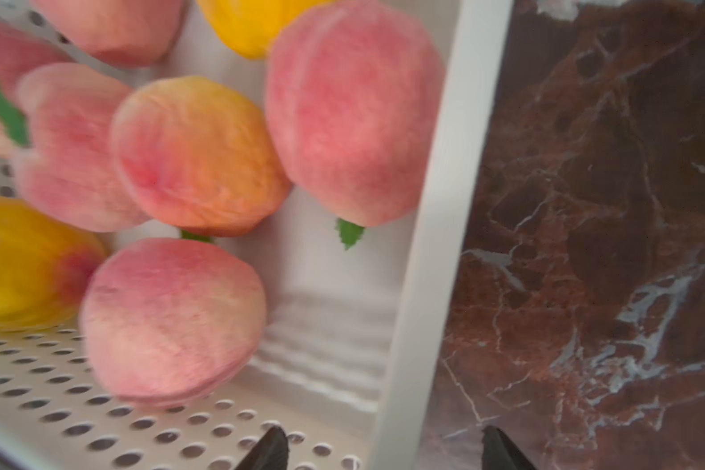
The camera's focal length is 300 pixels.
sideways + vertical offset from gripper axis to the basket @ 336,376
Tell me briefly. Move 1.0 inches to the left and 1.1 inches down.
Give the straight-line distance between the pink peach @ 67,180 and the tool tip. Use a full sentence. The separation between the fingertips and the pink peach @ 67,180 measures 7.0 inches.
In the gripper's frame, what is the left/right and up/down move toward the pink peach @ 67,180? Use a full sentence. It's 5.8 inches to the left and 2.4 inches up in the gripper's frame.
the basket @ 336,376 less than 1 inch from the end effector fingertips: no
